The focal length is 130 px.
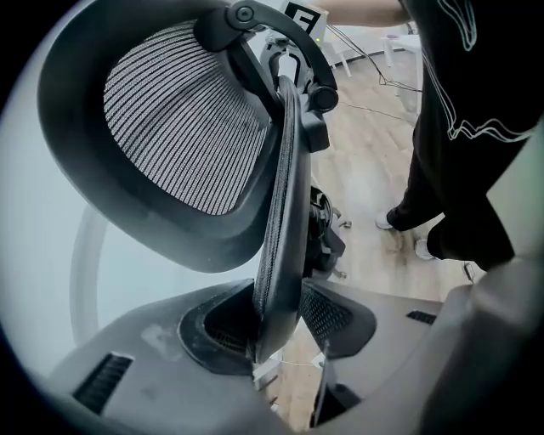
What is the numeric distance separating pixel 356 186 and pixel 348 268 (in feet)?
2.233

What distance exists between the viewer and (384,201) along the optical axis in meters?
0.809

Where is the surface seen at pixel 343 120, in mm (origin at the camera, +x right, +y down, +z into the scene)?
(859, -1181, 1230)

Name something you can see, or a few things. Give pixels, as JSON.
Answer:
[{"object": "curved mesh headrest", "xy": [178, 127]}]

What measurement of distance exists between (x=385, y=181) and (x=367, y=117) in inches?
34.00

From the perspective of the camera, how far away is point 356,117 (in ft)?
3.679

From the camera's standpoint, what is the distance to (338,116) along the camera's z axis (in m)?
1.301

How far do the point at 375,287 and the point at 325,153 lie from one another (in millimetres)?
1355

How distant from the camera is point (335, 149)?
1.214 metres

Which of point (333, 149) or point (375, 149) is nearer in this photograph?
point (375, 149)

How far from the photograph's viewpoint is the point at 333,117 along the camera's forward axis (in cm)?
134.5

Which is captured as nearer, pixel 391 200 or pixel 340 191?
pixel 391 200

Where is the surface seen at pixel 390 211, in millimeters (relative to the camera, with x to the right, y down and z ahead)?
(845, -41, 736)

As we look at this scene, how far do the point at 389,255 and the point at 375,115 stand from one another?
4.822ft

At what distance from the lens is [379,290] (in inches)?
25.61

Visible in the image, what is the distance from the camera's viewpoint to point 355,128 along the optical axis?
110.2cm

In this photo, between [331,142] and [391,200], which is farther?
[331,142]

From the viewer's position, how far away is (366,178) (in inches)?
36.99
